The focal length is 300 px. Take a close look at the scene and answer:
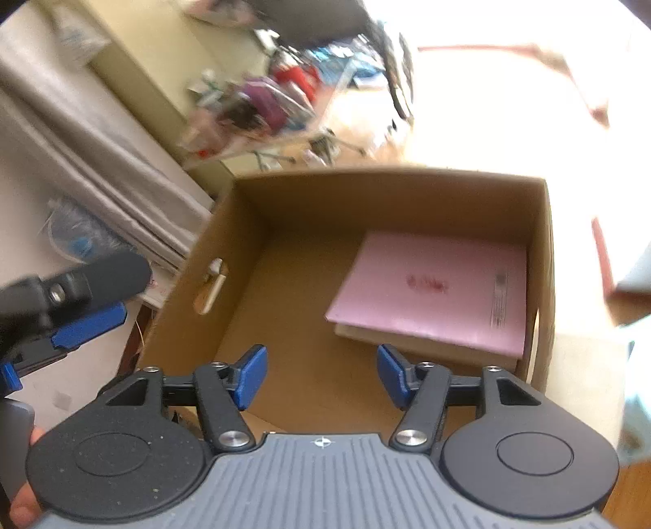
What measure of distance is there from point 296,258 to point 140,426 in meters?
0.340

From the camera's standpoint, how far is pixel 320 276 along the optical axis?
14.27 inches

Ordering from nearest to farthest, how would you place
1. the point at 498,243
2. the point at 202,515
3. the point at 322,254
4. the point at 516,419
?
the point at 202,515 < the point at 516,419 < the point at 498,243 < the point at 322,254

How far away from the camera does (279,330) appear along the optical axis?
0.352 m

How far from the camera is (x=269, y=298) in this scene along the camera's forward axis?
1.238 ft

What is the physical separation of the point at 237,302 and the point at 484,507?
1.236 feet

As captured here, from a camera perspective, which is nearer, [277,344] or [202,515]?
[202,515]

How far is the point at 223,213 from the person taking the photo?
34.8 cm

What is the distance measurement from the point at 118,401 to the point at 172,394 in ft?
0.061

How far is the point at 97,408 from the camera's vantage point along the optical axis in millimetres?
56

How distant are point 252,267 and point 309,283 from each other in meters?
0.089

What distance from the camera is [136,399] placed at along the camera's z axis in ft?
0.242

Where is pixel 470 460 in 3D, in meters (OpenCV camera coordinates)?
(0.028, 0.035, 0.046)

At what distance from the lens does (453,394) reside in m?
0.085

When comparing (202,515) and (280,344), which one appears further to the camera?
(280,344)

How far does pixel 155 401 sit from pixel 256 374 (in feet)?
0.146

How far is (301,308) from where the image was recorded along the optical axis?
1.160 feet

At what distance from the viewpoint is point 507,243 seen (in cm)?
26.6

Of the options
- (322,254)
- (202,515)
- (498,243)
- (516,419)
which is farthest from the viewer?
(322,254)

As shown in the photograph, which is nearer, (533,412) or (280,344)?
(533,412)

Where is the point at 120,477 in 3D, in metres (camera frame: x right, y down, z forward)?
(-0.036, 0.036, 0.038)

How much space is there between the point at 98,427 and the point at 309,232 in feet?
1.189

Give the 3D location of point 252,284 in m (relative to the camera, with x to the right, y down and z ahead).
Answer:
(-0.089, 0.007, 0.396)
